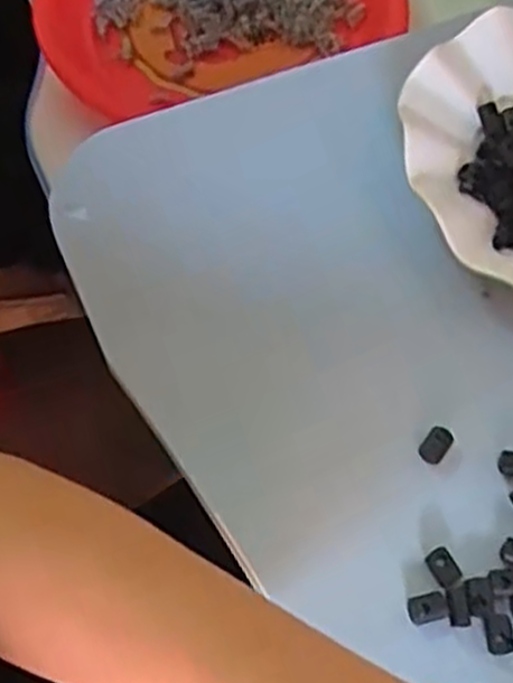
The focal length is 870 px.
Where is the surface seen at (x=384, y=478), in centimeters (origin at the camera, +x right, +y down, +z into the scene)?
(5.5, 5.9, 37.0)

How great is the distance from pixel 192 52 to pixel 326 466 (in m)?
0.307

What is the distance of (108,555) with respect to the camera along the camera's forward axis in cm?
29.2

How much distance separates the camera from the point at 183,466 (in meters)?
0.375

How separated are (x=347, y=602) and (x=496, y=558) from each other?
6.5 cm

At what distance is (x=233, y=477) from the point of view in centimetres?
37.4

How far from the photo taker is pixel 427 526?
1.184ft

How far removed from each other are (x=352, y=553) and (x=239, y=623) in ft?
0.290

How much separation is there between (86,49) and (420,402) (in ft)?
1.067

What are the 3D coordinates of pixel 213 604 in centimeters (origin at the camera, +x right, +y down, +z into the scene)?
(-1.4, 8.7, 28.5)

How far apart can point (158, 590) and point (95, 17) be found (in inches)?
15.84

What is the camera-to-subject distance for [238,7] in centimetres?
56.1

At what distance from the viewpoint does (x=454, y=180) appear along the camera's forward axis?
42.1cm

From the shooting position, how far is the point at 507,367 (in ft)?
1.284

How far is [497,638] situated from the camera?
34.2 cm

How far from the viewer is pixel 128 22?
1.873 feet

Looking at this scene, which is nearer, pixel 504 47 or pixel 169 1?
pixel 504 47

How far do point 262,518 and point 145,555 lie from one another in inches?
3.28

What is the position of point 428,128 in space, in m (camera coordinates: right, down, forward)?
(0.084, -0.104, 0.428)

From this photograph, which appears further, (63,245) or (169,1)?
(169,1)
